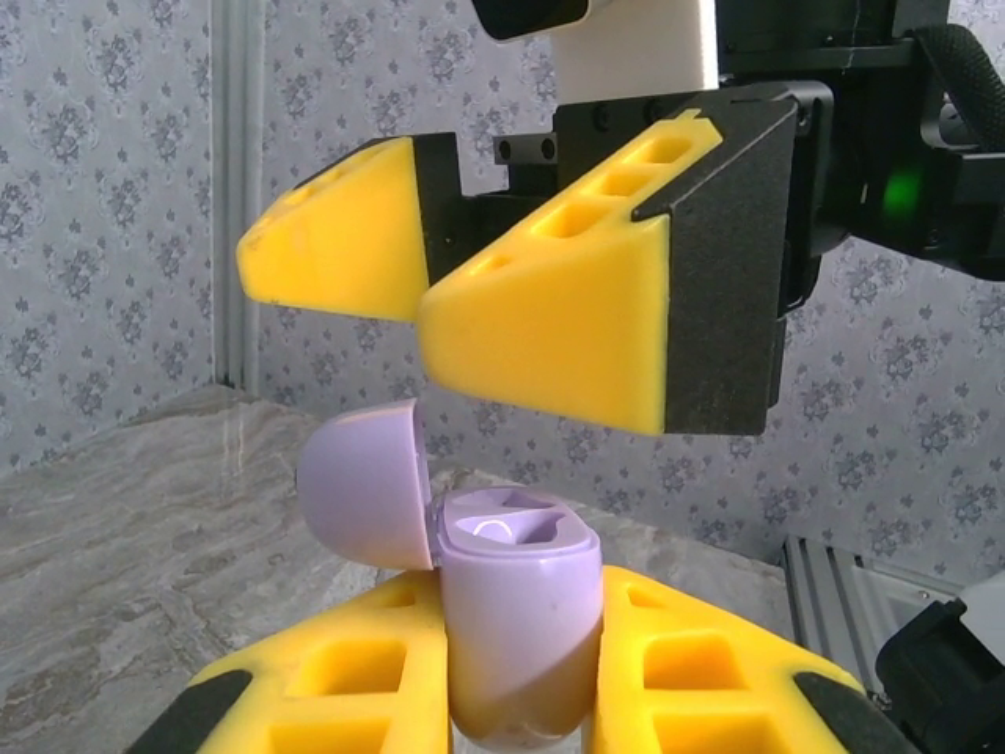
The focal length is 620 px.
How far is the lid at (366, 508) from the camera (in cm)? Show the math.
Physical span ≈ 1.9 cm
Opposite edges: (354, 411), (373, 564)
Apparent span = √((373 − 354)² + (564 − 411)²) = 154 px
Depth = focal length × physical span / apparent span = 620 × 1.9 / 154 = 7.6 cm
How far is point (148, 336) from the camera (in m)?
0.699
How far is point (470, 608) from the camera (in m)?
0.069
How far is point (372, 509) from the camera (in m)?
0.073
